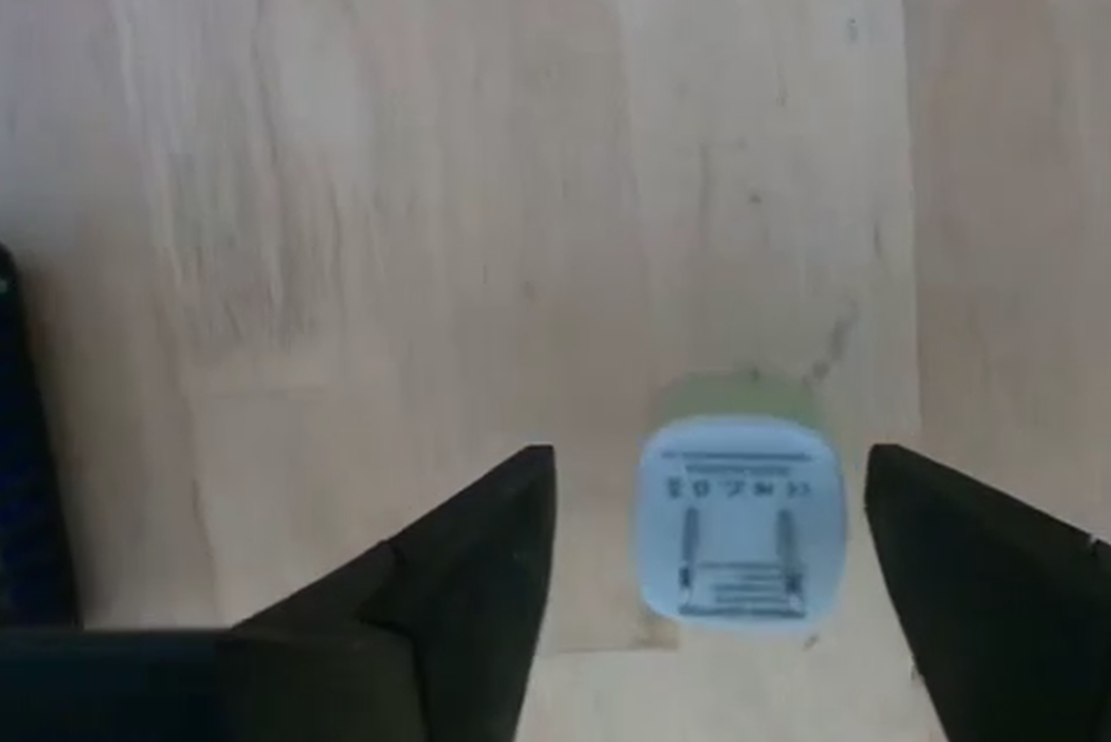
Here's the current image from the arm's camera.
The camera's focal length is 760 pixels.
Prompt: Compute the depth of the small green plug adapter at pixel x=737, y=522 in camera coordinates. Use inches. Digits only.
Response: 4.0

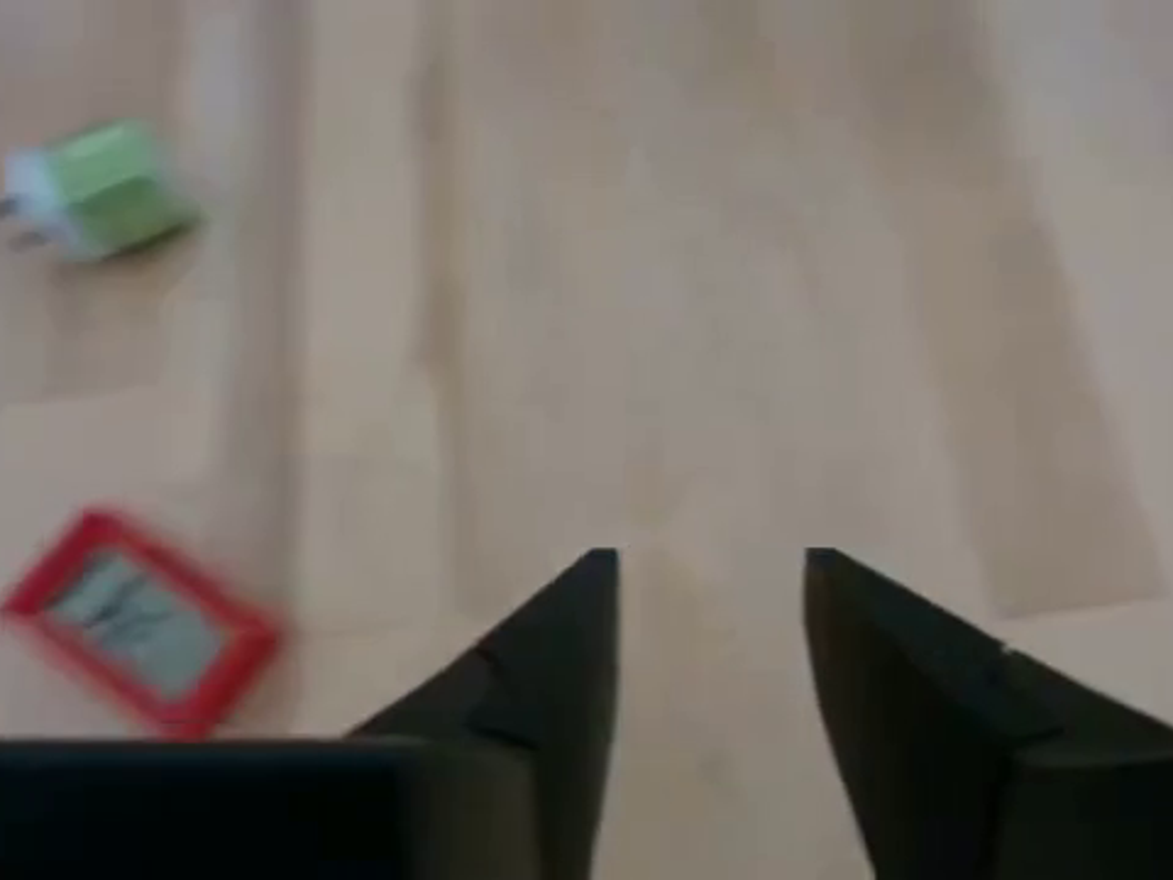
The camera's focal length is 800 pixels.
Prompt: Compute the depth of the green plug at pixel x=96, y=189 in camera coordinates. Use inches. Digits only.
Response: 9.0

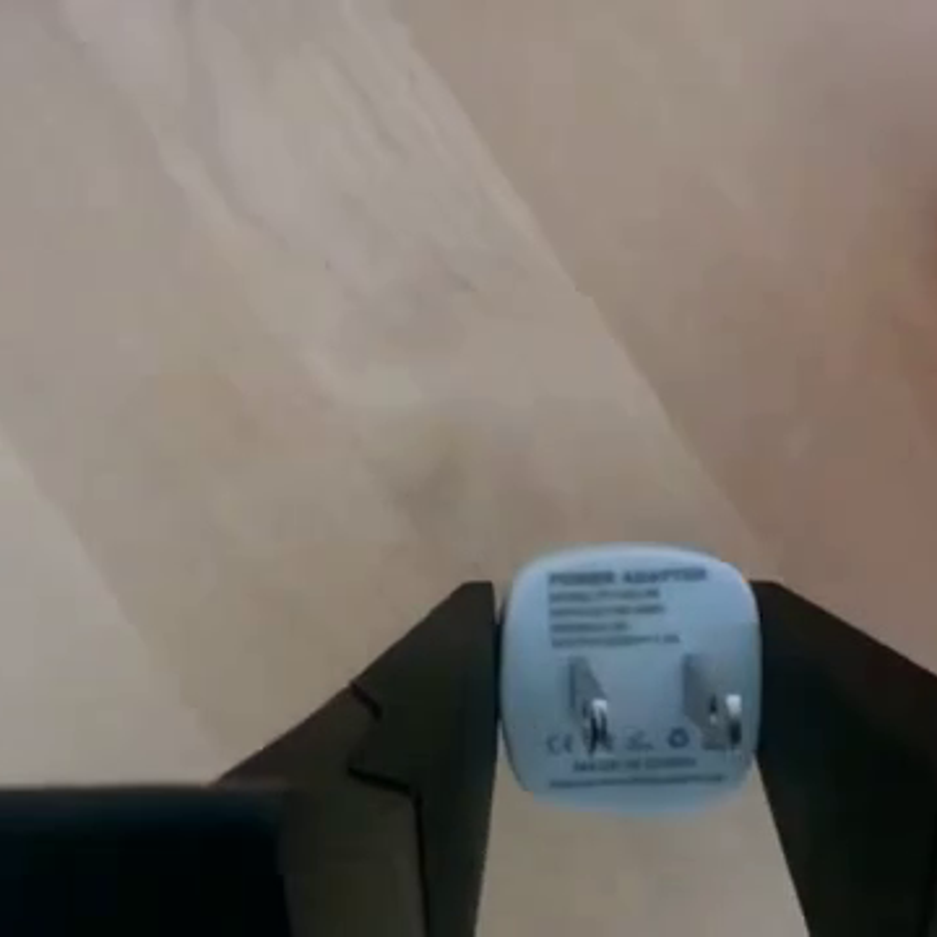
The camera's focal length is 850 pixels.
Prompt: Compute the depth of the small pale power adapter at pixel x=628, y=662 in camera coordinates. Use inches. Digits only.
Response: 3.4

